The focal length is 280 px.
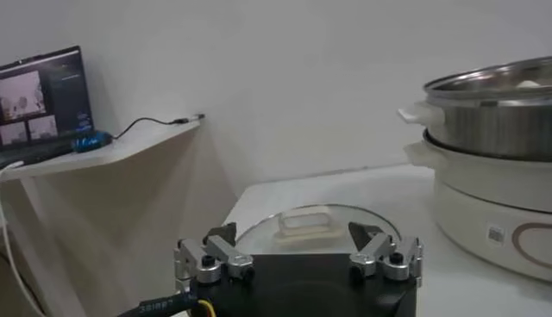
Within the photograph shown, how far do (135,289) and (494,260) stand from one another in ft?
3.504

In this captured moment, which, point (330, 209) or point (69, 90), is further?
point (69, 90)

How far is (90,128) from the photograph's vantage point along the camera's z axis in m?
0.769

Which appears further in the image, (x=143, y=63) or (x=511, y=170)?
(x=143, y=63)

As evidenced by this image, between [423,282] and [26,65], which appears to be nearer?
[423,282]

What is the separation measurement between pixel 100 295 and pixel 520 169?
1.278 m

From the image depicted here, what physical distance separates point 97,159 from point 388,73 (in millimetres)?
636

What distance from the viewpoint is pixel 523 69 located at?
454 millimetres

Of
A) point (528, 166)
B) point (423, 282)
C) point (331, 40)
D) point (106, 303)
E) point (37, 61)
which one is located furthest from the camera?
point (106, 303)

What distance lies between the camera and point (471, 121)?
313 mm

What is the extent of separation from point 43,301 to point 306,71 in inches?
39.42

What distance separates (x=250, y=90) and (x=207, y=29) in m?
0.184

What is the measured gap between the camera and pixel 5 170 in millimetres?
521

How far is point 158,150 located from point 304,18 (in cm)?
53.9

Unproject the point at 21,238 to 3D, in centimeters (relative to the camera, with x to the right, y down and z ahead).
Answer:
(-71.5, 21.3, 77.8)

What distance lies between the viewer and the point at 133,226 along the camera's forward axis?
3.025 feet

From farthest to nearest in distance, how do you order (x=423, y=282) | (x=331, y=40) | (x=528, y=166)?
(x=331, y=40) > (x=423, y=282) > (x=528, y=166)

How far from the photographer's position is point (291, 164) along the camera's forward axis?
77.7cm

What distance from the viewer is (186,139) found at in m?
0.805

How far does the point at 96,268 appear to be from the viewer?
3.290ft

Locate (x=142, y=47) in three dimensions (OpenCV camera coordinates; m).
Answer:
(-0.366, -0.305, 0.756)

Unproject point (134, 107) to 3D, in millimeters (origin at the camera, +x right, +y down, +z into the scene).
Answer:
(-412, -154, 807)

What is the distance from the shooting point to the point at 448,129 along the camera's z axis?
1.146 ft
